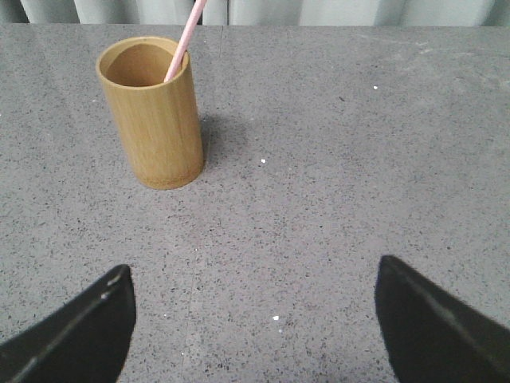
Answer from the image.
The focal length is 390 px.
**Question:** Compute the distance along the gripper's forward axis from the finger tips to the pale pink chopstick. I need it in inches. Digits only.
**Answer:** 10.2

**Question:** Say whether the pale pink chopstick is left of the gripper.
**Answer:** yes

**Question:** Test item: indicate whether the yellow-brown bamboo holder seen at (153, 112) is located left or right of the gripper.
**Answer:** left

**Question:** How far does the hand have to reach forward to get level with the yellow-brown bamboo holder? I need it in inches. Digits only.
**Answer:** 8.9

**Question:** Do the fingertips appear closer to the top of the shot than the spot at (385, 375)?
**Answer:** yes

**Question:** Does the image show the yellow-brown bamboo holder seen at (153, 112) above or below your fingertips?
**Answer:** above

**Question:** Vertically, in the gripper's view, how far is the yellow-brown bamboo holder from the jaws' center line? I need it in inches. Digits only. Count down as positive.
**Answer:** -0.4

